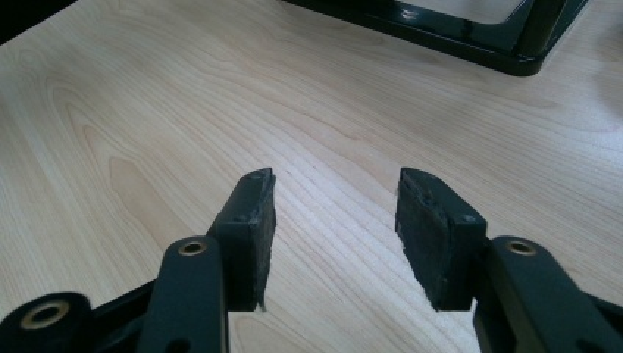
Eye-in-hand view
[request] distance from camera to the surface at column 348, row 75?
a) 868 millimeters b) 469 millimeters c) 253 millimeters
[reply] c) 253 millimeters
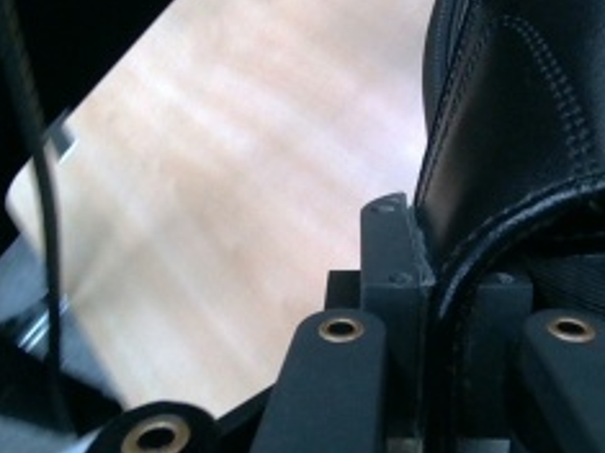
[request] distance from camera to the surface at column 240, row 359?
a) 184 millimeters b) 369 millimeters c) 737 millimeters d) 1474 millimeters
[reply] b) 369 millimeters
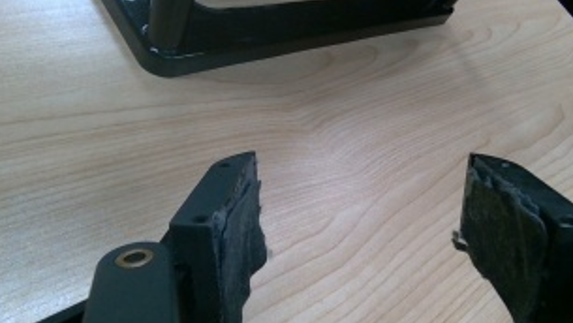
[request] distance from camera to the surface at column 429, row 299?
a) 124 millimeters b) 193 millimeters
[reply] b) 193 millimeters
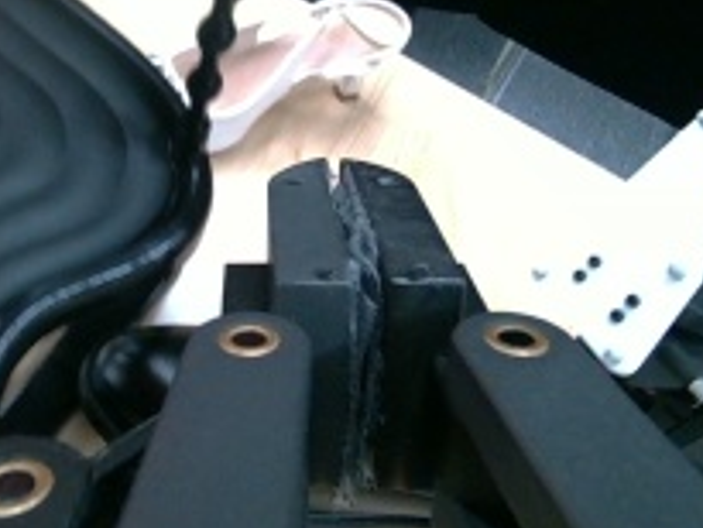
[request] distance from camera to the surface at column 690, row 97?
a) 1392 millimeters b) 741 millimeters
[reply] a) 1392 millimeters
